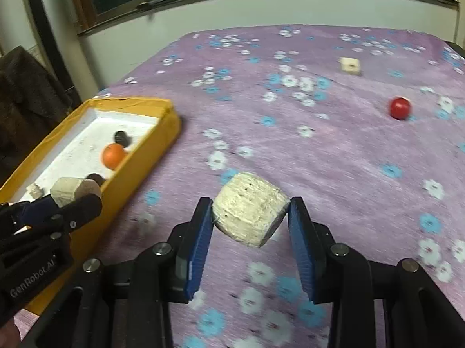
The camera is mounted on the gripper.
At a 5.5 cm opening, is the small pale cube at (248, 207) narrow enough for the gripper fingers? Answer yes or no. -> yes
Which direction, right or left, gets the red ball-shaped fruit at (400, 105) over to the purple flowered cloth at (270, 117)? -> left
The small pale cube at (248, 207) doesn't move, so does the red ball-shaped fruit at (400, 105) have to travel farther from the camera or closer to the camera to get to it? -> closer
